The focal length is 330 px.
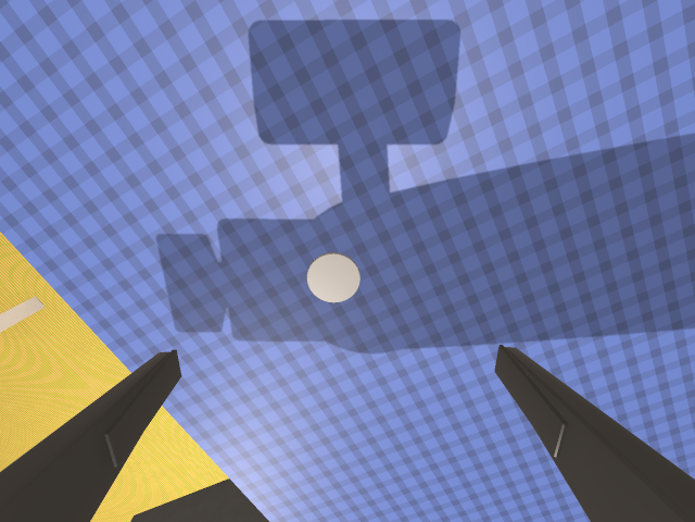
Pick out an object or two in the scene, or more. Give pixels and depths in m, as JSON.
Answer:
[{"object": "coin", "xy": [333, 277], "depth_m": 0.145}]

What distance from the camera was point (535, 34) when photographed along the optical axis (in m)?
0.114

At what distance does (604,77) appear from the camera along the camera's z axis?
0.119 m

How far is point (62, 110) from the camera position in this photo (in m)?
0.124

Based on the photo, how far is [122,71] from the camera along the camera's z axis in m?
0.119

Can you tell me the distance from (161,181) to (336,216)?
0.072 meters

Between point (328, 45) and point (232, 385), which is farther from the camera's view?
point (232, 385)

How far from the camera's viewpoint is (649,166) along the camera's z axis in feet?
0.424

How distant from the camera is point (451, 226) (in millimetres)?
139

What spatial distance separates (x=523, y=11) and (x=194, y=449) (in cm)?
178.8

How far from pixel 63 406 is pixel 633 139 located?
1916mm

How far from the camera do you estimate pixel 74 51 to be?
0.385 ft

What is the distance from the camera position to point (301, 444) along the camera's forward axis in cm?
18.4

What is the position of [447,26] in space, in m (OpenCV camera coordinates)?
(0.035, -0.080, 0.114)

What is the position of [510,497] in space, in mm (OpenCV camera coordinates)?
(98, 141, 198)

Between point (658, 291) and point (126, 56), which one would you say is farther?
point (658, 291)

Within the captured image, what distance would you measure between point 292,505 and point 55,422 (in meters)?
1.796

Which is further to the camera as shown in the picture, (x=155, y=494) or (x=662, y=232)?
(x=155, y=494)
